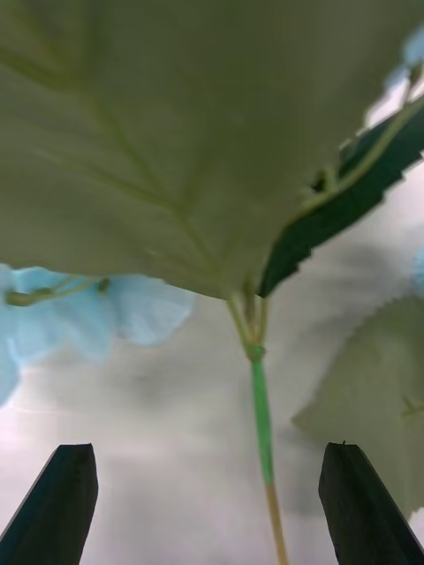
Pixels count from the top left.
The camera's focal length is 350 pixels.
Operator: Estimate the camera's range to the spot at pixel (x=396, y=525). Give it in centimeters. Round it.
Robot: 8 cm
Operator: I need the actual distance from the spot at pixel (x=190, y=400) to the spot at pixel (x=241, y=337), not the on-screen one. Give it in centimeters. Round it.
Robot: 3 cm
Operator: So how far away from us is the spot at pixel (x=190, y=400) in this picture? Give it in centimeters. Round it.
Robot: 14 cm
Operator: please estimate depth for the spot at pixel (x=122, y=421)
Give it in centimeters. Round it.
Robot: 14 cm
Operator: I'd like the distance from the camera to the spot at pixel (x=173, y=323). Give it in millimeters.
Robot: 147 mm
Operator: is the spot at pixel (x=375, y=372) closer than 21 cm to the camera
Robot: yes
